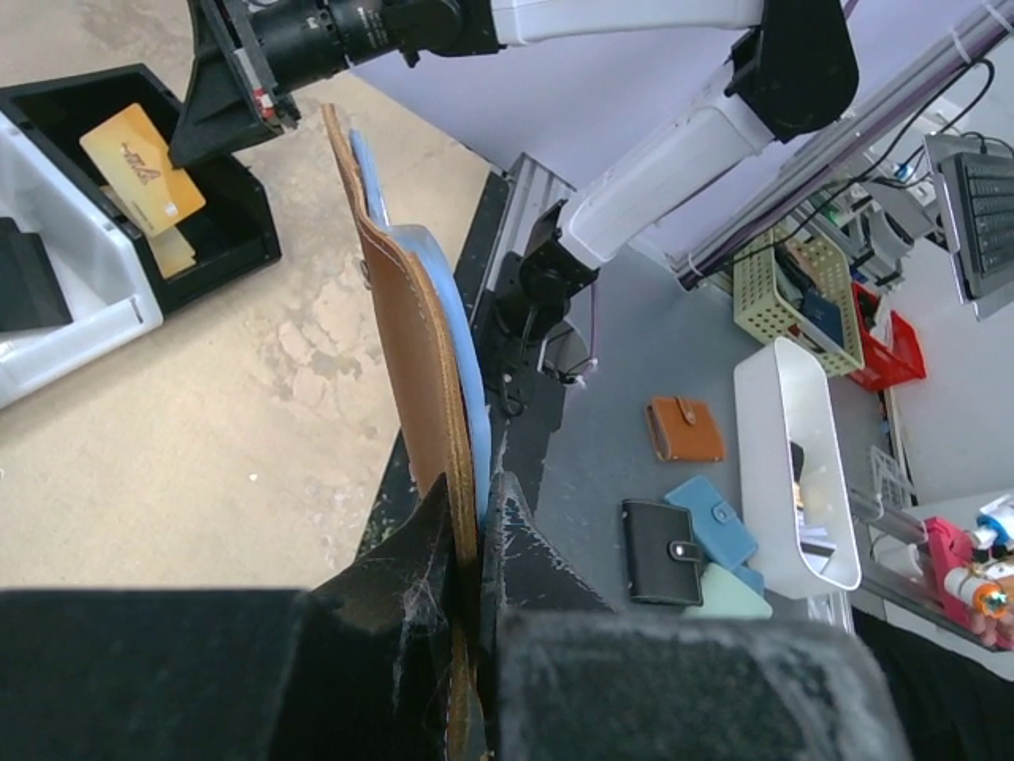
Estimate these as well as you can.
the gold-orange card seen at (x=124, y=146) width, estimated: 4.6 centimeters.
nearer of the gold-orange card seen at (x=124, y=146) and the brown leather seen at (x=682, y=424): The gold-orange card.
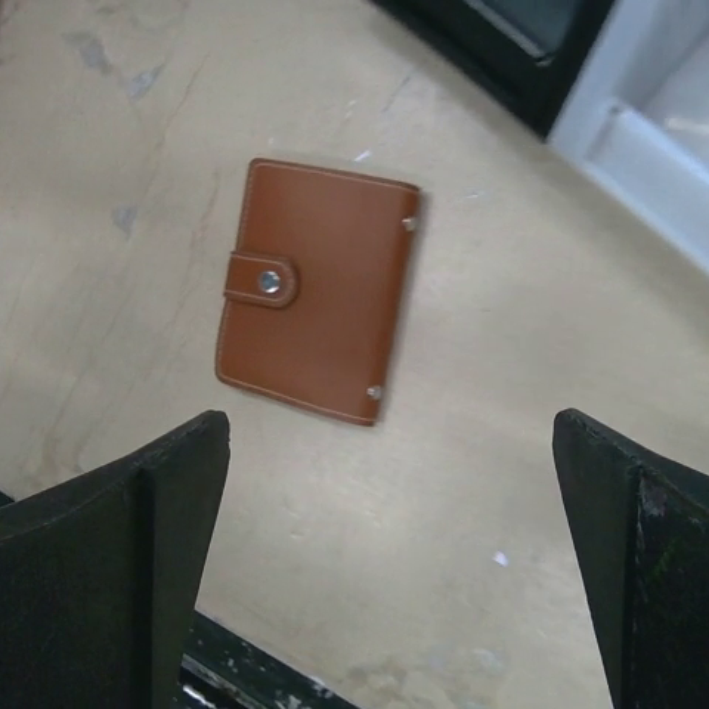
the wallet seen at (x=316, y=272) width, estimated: 7.9 centimeters.
